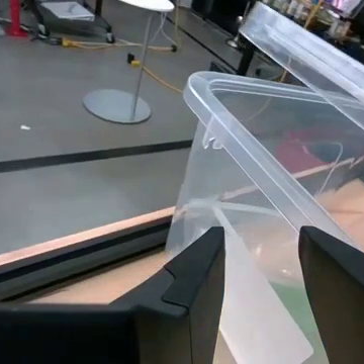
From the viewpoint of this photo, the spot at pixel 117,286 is 24.5 centimetres away.
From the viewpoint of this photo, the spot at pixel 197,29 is 420.6 centimetres away.
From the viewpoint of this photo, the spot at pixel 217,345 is 22.4 centimetres away.
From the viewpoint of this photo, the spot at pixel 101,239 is 24.6 centimetres away.
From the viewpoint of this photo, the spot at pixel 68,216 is 135.0 centimetres away.
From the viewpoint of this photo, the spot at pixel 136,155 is 178.7 centimetres away.
